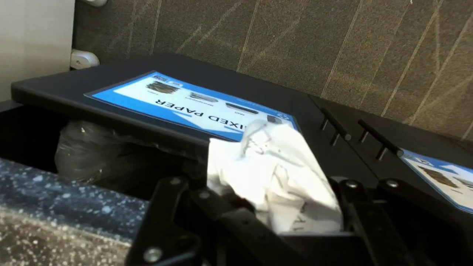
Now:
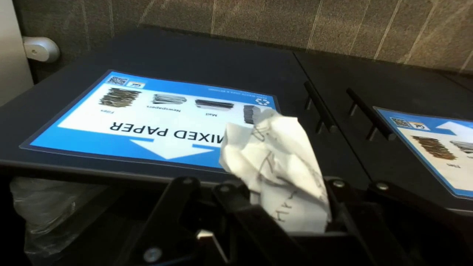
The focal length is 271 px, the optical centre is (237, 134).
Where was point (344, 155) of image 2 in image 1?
[356, 162]
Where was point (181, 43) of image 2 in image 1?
[213, 69]
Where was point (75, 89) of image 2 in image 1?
[126, 75]
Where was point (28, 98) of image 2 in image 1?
[89, 71]
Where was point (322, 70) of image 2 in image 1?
[335, 111]
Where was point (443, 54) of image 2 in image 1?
[445, 121]
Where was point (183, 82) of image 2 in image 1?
[214, 91]
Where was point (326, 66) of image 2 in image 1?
[338, 110]
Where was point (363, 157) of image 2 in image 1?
[373, 167]
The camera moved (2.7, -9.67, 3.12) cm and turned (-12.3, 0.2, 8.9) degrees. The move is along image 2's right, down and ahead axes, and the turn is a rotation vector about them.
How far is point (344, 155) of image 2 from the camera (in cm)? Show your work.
Match in image 1: (356, 162)
Lens distortion: small
Corrected for the turn = (356, 162) rotated by (12.3, -0.2, -8.9) degrees = (354, 85)
Shift in y = 85 - 155 = -70 px
Pixels from centre = 85 - 134 = -49 px
Depth = (focal length · move down - pixels from centre · move ahead) / shift = (271 · (-9.67) - (-49) · 3.12) / (-70) = (-2620.57 - (-152.88)) / (-70) = -2467.69 / (-70) = 35.3 cm
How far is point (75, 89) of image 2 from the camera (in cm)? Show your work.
Match in image 1: (126, 75)
Lens distortion: small
Corrected for the turn = (126, 75) rotated by (12.3, -0.2, -8.9) degrees = (104, 30)
Shift in y = 30 - 89 = -59 px
Pixels from centre = 30 - 134 = -104 px
Depth = (focal length · move down - pixels from centre · move ahead) / shift = (271 · (-9.67) - (-104) · 3.12) / (-59) = (-2620.57 - (-324.48)) / (-59) = -2296.09 / (-59) = 38.9 cm
